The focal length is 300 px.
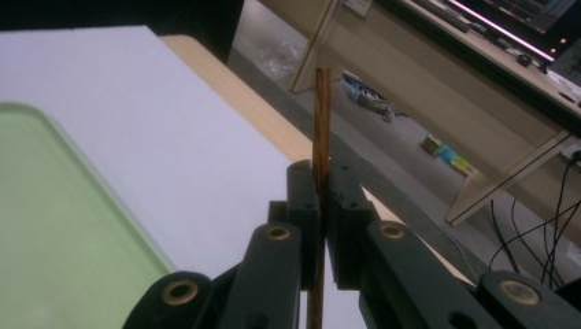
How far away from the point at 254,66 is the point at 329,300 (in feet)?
6.138

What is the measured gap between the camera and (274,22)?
2.633 metres

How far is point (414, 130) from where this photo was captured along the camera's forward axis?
7.238ft

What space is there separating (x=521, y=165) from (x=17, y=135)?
5.236 feet

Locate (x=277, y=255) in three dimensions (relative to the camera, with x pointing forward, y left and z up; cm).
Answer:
(6.3, 0.2, -1.9)

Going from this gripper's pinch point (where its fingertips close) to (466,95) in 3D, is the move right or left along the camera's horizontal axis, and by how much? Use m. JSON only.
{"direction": "right", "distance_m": 0.790}

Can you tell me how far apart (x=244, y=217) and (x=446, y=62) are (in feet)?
4.429

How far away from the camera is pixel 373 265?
0.217 feet

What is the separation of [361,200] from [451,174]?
2.161m

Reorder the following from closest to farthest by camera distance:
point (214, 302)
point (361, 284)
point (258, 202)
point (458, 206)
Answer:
point (214, 302), point (361, 284), point (258, 202), point (458, 206)

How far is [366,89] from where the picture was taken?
2.241 m

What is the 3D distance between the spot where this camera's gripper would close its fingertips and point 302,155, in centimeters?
39.2

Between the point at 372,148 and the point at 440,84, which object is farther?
the point at 372,148

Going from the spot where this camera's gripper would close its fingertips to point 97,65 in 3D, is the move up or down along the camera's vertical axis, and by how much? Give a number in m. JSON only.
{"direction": "up", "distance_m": 0.162}

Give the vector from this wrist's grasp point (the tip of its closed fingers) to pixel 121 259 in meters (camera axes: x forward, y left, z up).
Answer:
(0.157, 0.162, -0.078)

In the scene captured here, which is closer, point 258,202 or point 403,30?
point 258,202

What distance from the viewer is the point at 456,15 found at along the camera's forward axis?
1.485m

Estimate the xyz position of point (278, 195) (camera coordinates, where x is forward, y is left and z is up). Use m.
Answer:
(0.398, 0.014, -0.040)

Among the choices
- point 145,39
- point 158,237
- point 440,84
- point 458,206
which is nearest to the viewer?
point 158,237

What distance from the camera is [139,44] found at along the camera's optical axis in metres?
0.525

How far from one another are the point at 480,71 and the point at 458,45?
14.2cm

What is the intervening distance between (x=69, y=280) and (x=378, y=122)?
2.055m

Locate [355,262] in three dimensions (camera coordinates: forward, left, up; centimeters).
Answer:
(7.9, -1.8, -2.6)

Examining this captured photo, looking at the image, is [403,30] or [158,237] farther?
[403,30]

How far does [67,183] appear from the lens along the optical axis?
30.3 cm

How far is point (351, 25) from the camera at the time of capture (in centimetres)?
158.6

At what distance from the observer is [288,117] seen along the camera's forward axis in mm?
1726
